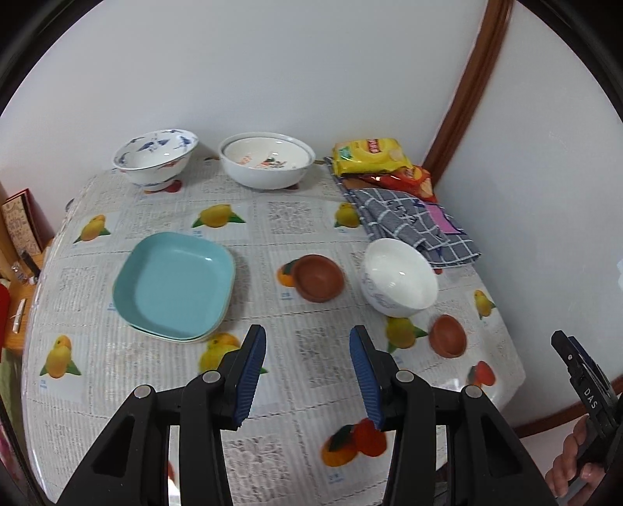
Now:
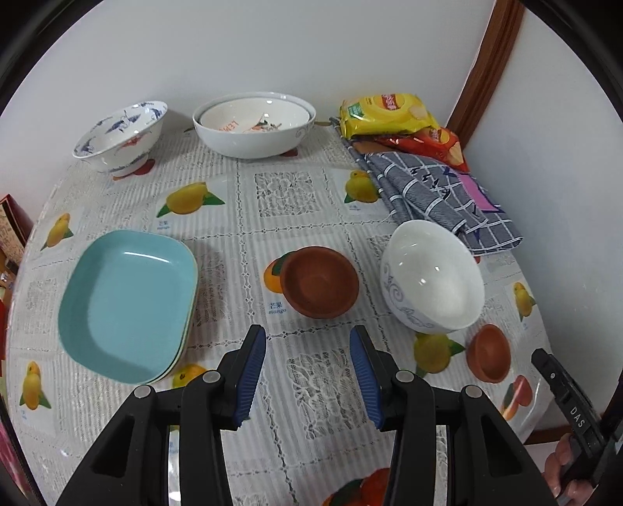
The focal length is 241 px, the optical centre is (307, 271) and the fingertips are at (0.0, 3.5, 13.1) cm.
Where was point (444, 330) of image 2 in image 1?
[405, 312]
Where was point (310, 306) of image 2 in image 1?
[310, 296]
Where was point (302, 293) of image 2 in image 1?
[304, 287]
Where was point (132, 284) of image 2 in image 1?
[178, 274]
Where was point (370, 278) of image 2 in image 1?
[352, 280]
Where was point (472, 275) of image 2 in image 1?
[429, 277]
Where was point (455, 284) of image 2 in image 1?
[416, 285]
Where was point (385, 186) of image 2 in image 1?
[365, 215]
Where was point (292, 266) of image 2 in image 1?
[297, 268]
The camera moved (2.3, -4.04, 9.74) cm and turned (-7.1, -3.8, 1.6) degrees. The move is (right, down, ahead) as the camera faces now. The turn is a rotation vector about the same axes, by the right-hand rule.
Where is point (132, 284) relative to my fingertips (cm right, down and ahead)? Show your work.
Match in image 1: (178, 274)
Lens distortion: too large to triangulate
Depth ≈ 19.2 cm
Right of the camera ≈ -17.4 cm
Down from the camera ≈ 1.3 cm
From the fingertips = (right, down, depth) − fingertips = (-17.4, 1.3, 19.2) − (0.0, 3.5, 13.1) = (-17.4, -2.2, 6.1) cm
If I closed now, would that point be between the fingertips? no
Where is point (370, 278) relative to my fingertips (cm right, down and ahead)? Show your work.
Match in image 1: (352, 280)
Lens distortion: small
Corrected for the turn = (352, 280) rotated by (7.1, 3.8, -1.6) degrees = (369, 248)
Parallax in y = 248 − 278 = -30 px
Pixels from centre = 248 − 271 = -23 px
Depth = (focal length × move down − pixels from centre × move ahead) / parallax = (241 × (-4.04) − (-23) × 9.74) / (-30) = (-973.64 − (-224.02)) / (-30) = -749.62 / (-30) = 25.0 cm
Right of the camera ≈ 6.7 cm
Down from the camera ≈ 0.7 cm
From the fingertips = (right, down, depth) − fingertips = (6.7, 0.7, 25.0) − (0.0, 3.5, 13.1) = (6.7, -2.8, 11.9) cm
If I closed now, would that point be between the fingertips? no
